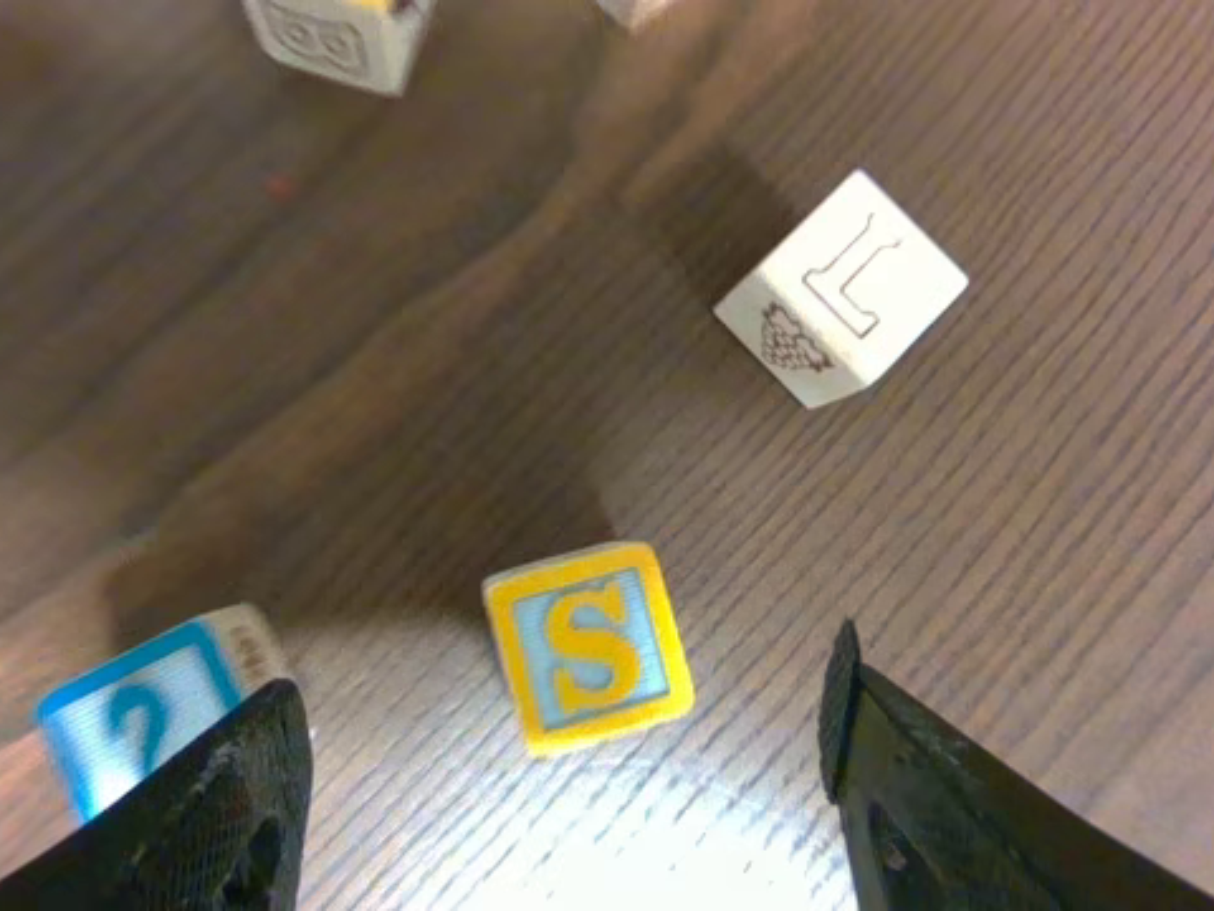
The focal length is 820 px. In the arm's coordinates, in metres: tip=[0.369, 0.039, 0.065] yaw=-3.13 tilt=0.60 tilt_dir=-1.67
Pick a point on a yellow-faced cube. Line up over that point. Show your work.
Yellow-faced cube: pixel (582, 623)
Where the gripper would land: (537, 704)
Offset right in the image ≈ 0.008 m
Offset up in the image ≈ 0.013 m
Image right, in the arm's axes = (cos(yaw), sin(yaw)) = (cos(-3.13), sin(-3.13)) = (-1.000, -0.012)
Image up, in the arm's axes = (-sin(yaw), cos(yaw)) = (0.012, -1.000)
Move = offset right × image right + offset up × image up = 0.008 × (-1.000, -0.012) + 0.013 × (0.012, -1.000) = (-0.008, -0.013) m
Goal = tip + move = (0.369, 0.039) + (-0.008, -0.013) = (0.361, 0.026) m
Length of the move = √((-0.008)² + (-0.013)²) = 0.015 m
Lined up already (within 0.02 m)? 0.015 < 0.02, so yes
